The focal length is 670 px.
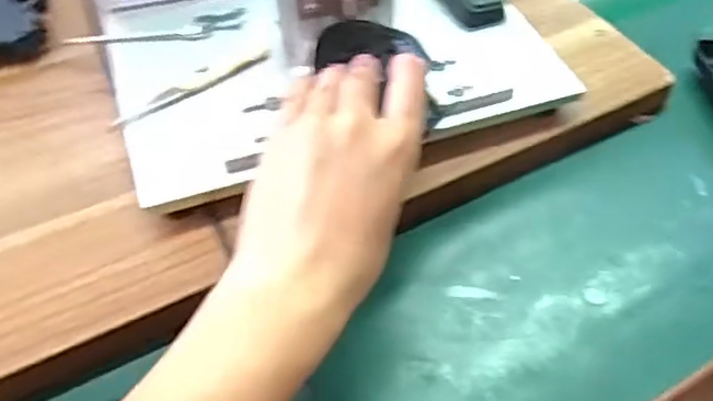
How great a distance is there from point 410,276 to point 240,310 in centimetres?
15.3

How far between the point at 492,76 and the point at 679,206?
0.17 m

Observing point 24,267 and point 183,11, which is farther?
point 183,11

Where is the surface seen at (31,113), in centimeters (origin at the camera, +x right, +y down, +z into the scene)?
(-22.1, -6.0, 49.9)

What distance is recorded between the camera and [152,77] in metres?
0.48

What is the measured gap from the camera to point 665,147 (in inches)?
19.53

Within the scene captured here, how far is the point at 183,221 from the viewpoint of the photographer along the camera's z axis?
0.43 m

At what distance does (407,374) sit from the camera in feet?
1.25

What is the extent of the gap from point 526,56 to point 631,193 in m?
0.13

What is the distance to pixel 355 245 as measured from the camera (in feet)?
1.04

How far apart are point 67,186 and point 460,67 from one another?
273 mm

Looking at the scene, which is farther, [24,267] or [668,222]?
[668,222]

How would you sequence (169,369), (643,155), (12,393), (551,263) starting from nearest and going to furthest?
1. (169,369)
2. (12,393)
3. (551,263)
4. (643,155)

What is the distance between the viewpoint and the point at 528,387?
0.38m

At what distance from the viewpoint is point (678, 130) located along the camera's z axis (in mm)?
506

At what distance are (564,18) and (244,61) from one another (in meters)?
0.28

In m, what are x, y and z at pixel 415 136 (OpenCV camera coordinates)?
(0.031, -0.032, 0.335)

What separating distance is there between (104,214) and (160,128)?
6.5 centimetres

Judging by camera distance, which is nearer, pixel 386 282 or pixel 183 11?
pixel 386 282

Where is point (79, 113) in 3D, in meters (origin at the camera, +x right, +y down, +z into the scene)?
(-0.190, -0.061, 0.497)

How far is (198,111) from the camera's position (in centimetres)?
45.9

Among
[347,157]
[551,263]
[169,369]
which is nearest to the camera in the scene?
[169,369]

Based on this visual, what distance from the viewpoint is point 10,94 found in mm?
514
